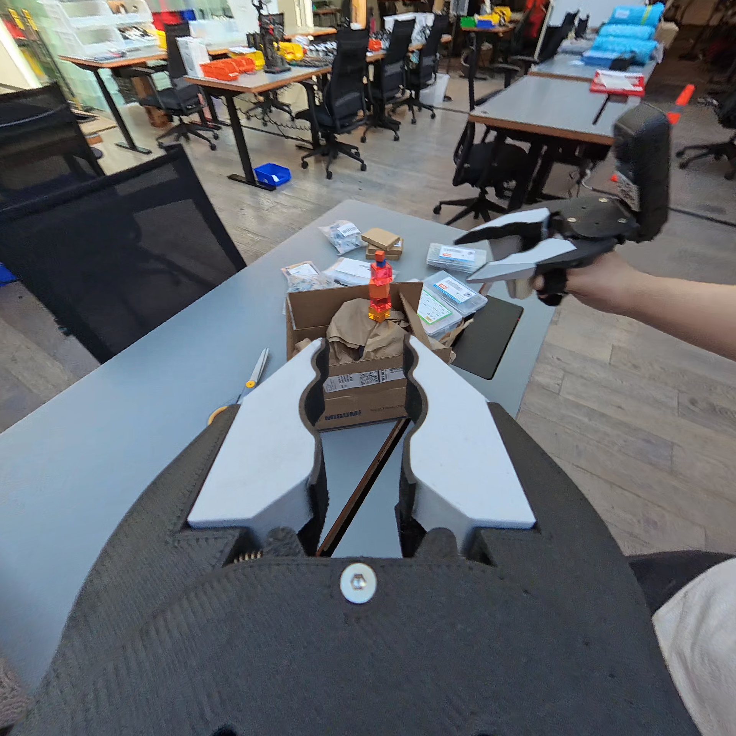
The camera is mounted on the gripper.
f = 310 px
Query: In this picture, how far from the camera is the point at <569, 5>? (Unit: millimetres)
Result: ~3497 mm
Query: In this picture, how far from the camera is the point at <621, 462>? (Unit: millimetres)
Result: ~1283 mm
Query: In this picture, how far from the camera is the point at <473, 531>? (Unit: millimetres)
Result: ~62 mm
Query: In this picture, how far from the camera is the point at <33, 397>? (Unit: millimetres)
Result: ~1480 mm
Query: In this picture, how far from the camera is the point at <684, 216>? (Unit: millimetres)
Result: ~2594 mm
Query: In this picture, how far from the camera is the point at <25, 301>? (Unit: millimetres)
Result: ~1920 mm
